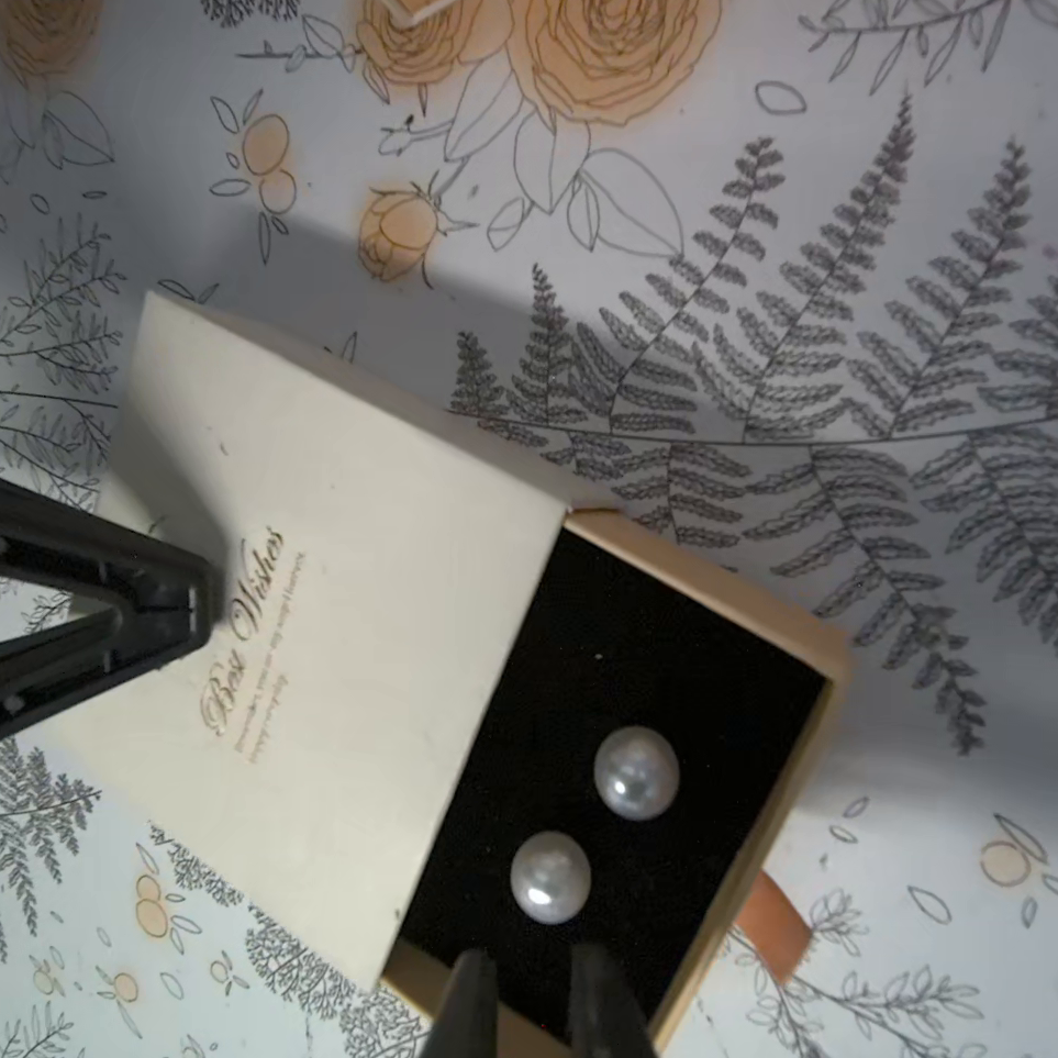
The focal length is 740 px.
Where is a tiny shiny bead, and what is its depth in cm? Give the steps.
Pixel: (548, 875)
Edge pixels: (510, 877), (590, 877)
Size in pixels = 590 - 510 = 80 px
Physical size ≈ 1.3 cm
Distance = focal length × physical size / size in pixels = 740 × 1.3 / 80 = 12.0 cm
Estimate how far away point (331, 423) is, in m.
0.125
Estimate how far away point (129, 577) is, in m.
0.127
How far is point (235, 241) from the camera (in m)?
0.169
